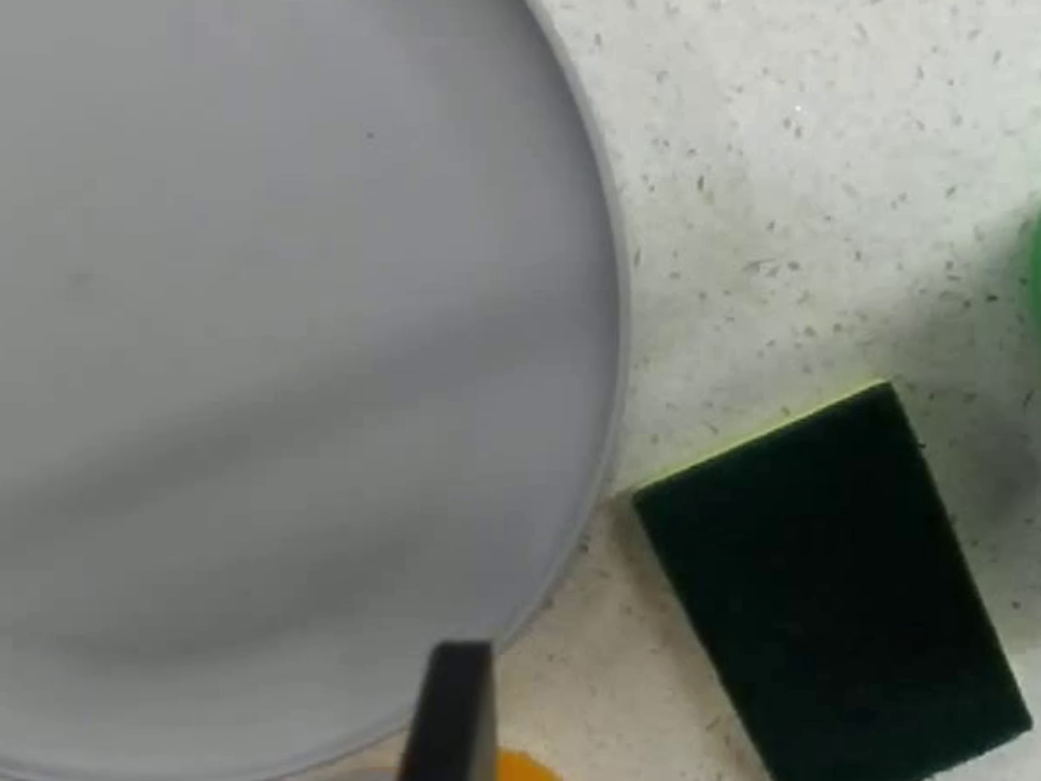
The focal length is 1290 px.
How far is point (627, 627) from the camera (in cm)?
35.3
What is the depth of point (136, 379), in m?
0.321
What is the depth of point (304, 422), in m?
0.325
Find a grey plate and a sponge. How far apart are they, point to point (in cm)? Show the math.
Grey plate: at (46, 246), depth ≈ 30.6 cm
Sponge: at (803, 541), depth ≈ 32.4 cm
Gap across the image ≈ 19.6 cm
Depth gap = 32.4 − 30.6 = 1.8 cm
Distance = √(gap across the image² + depth gap²) = √(19.6² + 1.8²) = 19.7 cm
